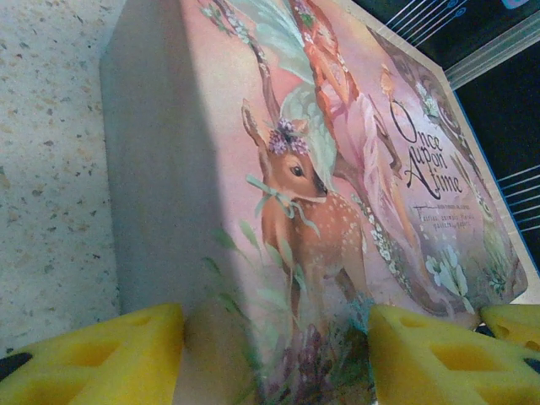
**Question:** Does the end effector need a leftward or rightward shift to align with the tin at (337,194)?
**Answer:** Right for the tin at (337,194).

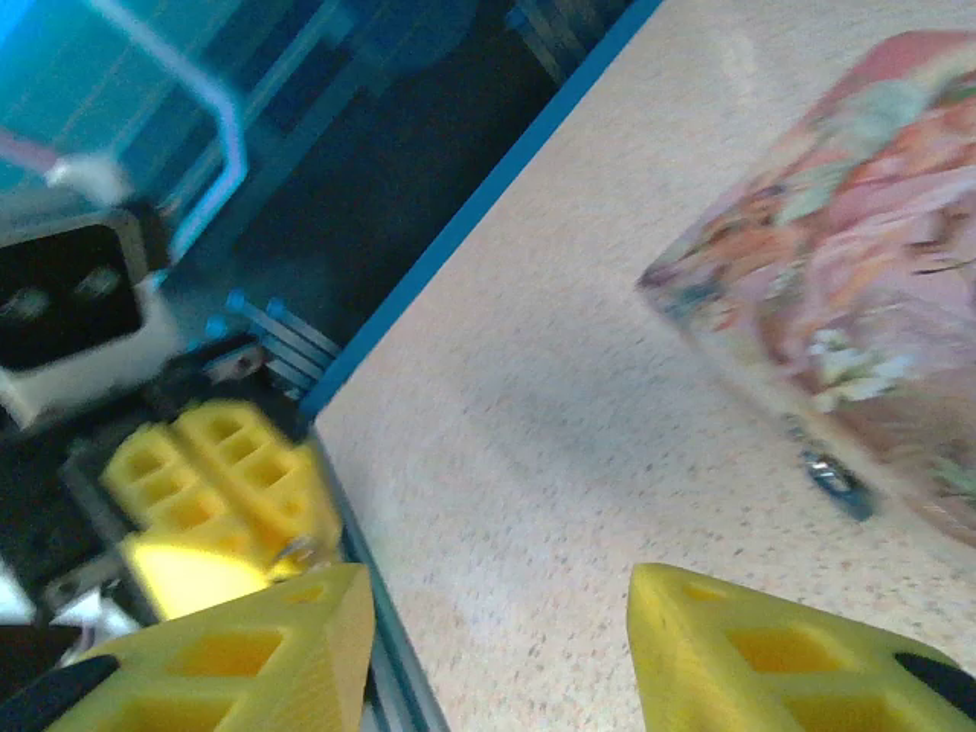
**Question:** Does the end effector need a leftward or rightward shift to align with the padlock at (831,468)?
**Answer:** Right for the padlock at (831,468).

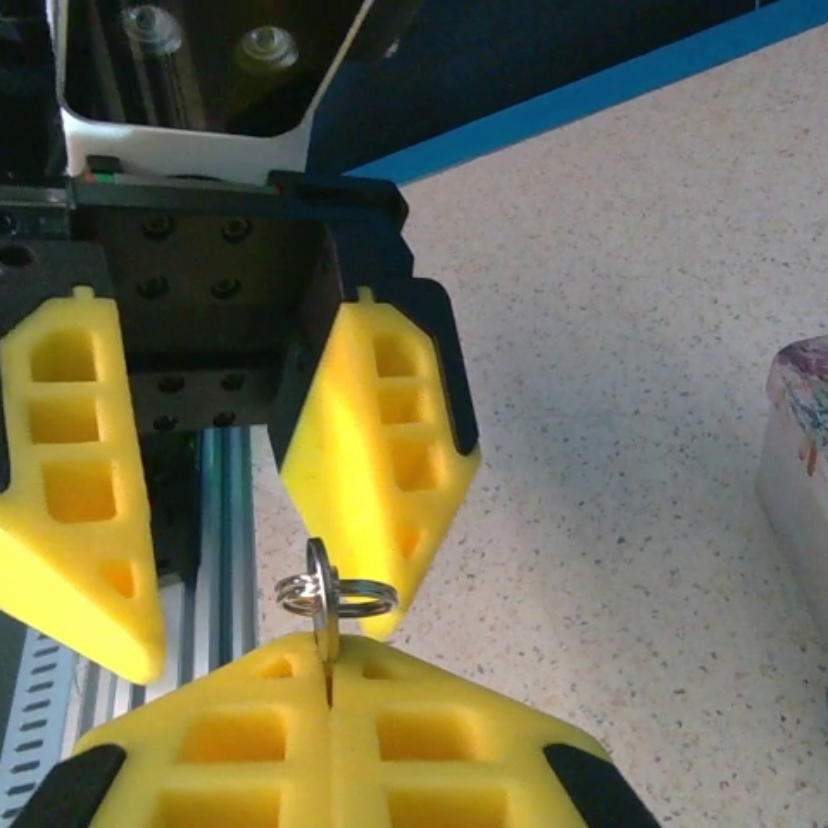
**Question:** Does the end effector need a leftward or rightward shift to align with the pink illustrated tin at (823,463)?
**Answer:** Right for the pink illustrated tin at (823,463).

